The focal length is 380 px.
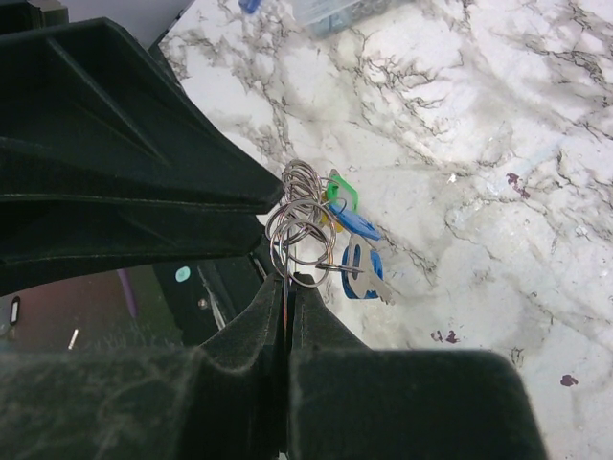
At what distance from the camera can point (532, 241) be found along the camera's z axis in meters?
0.28

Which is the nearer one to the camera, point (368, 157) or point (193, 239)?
point (193, 239)

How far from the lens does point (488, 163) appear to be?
30.9 cm

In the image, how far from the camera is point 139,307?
0.47 metres

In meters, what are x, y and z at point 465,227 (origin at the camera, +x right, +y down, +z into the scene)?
(0.129, -0.004, 0.307)

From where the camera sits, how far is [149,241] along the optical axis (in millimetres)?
127

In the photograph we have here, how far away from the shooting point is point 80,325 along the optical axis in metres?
0.53

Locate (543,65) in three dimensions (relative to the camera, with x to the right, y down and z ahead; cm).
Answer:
(19.2, -13.7, 30.5)

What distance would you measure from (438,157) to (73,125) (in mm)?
291

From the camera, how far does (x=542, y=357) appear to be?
0.26 m

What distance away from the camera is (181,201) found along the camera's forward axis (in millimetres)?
112

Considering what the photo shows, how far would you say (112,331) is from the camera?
1.609 ft

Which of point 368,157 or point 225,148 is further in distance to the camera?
point 368,157

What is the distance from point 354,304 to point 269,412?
0.934 ft

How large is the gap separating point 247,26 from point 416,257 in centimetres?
38.1

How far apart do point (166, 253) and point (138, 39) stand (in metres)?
0.64

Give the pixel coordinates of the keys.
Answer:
(356,241)
